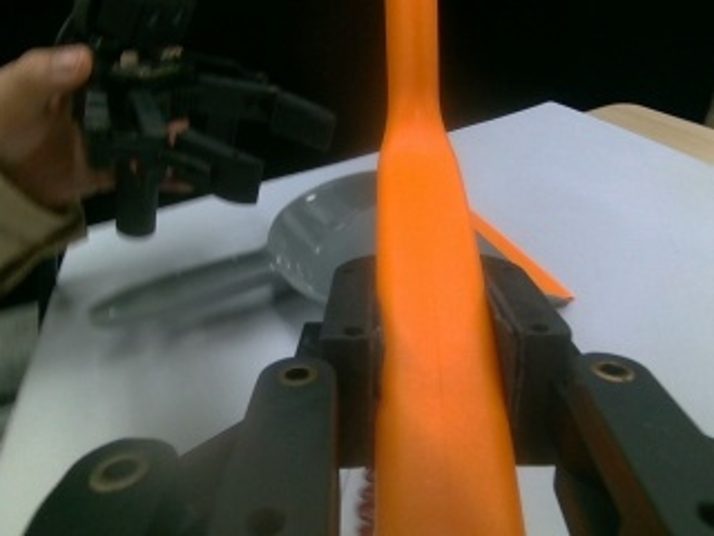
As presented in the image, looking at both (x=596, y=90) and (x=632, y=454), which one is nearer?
(x=632, y=454)

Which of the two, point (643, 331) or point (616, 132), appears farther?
point (616, 132)

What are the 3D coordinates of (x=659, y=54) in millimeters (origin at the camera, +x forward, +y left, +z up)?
(952, -618, 436)

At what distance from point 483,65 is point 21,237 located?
0.810m

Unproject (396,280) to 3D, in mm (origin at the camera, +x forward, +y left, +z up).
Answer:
(88, -7, -2)

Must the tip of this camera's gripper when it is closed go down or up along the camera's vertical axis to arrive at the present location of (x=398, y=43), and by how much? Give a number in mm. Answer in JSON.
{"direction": "up", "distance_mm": 57}

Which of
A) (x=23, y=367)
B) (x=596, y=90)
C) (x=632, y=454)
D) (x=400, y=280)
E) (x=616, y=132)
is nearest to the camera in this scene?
(x=632, y=454)

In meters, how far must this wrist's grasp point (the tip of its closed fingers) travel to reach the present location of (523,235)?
0.239

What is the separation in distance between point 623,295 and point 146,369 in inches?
10.77

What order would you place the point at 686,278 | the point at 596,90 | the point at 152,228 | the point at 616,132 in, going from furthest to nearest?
the point at 596,90, the point at 616,132, the point at 152,228, the point at 686,278

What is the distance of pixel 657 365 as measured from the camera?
0.732 feet

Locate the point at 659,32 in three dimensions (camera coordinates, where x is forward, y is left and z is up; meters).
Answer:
(0.928, -0.603, 0.469)

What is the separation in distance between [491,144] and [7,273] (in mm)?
391

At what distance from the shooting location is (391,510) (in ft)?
0.221

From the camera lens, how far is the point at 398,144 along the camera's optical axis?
10.4cm

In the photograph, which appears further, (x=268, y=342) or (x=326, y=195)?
(x=326, y=195)

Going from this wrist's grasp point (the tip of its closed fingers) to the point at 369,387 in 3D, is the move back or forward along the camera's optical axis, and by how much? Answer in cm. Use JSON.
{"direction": "back", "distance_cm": 3.6}

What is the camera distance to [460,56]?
863 millimetres

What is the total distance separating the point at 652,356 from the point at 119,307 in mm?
278

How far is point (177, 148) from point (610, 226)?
0.887ft

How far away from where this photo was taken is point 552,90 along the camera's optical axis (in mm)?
932

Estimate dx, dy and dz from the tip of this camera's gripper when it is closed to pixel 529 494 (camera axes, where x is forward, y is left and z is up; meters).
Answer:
(0.074, -0.053, -0.082)

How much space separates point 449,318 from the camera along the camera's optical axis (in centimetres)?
8.3

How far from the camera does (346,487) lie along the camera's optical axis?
0.657ft

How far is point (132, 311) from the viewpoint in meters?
0.269

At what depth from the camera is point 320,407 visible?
0.063 metres

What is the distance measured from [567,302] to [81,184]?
0.290 m
